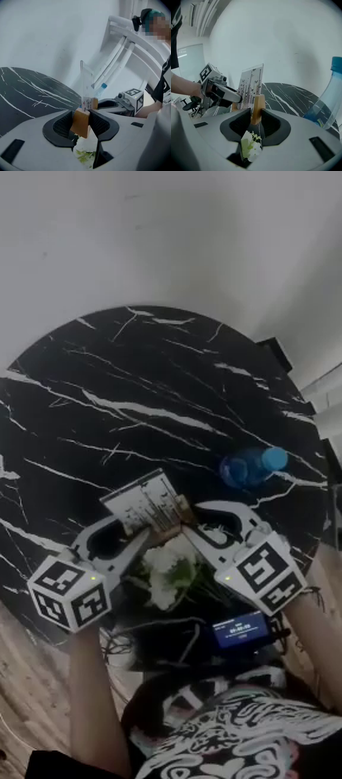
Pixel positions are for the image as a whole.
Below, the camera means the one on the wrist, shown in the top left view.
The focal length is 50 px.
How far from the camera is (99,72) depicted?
2.255 ft

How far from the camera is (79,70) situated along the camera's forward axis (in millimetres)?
787

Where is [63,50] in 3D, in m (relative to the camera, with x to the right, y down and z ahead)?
(-0.195, -0.322, 0.378)

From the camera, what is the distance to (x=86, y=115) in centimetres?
8.9

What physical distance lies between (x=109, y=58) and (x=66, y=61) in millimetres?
594

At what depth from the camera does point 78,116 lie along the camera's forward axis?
3.65 inches

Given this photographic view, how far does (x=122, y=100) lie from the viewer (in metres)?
0.168

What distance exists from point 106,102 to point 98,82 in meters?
0.522

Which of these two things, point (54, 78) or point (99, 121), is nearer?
point (99, 121)

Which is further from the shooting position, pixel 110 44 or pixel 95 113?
pixel 110 44

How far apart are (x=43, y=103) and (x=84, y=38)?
0.701 meters

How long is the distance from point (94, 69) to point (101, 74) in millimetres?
271

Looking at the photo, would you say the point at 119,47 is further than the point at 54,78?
Yes

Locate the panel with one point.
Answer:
(86, 82)

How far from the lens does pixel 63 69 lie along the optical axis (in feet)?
1.679

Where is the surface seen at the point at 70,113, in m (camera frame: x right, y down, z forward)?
(-0.029, 0.060, 0.094)

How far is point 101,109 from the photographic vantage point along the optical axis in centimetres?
14.1

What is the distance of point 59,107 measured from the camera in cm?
21.5
